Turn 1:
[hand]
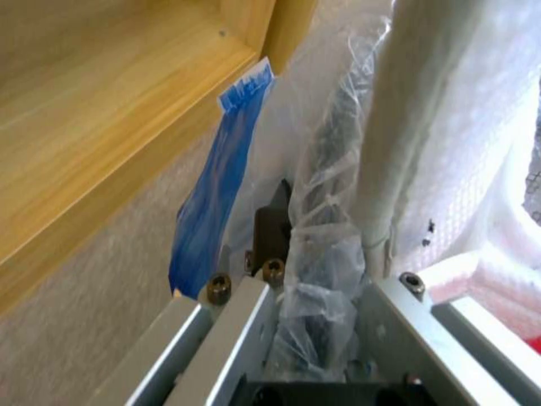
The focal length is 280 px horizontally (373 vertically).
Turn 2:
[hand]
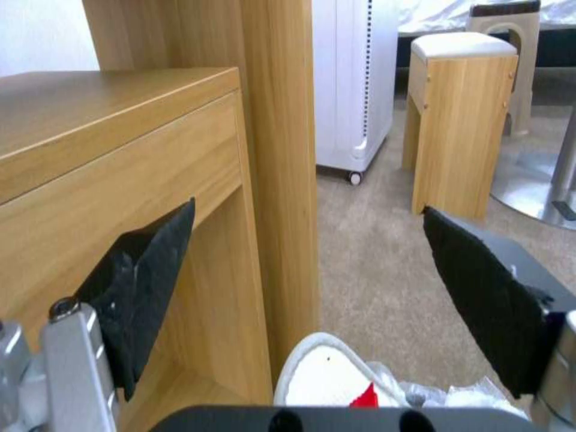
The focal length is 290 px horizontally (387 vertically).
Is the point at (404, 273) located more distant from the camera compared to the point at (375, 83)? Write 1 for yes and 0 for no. 0
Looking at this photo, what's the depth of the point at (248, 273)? 0.391 m
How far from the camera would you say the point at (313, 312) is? 0.508 m
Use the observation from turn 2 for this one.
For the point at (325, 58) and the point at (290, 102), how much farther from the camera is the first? 0.715 m
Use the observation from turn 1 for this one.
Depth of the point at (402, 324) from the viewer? 0.074 m
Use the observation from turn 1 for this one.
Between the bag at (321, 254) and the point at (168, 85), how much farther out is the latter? 0.355 m
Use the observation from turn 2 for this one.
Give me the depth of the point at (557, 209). 0.904 m
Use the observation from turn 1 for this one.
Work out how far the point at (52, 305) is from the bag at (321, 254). 0.422 m
